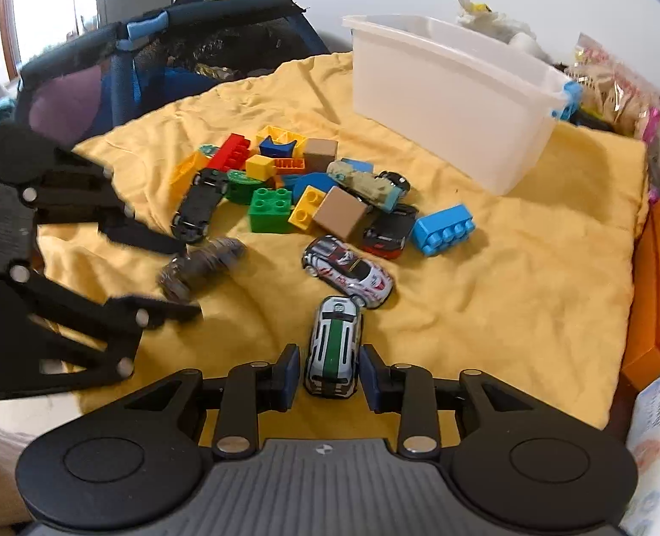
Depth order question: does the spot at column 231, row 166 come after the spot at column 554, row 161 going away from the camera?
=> No.
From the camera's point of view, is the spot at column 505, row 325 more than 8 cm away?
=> Yes.
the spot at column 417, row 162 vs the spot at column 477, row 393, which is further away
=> The spot at column 417, row 162, by depth.
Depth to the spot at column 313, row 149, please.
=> About 26.6 cm.
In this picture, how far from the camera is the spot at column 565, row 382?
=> Roughly 16.3 cm.
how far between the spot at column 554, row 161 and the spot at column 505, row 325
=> Approximately 30.2 cm.
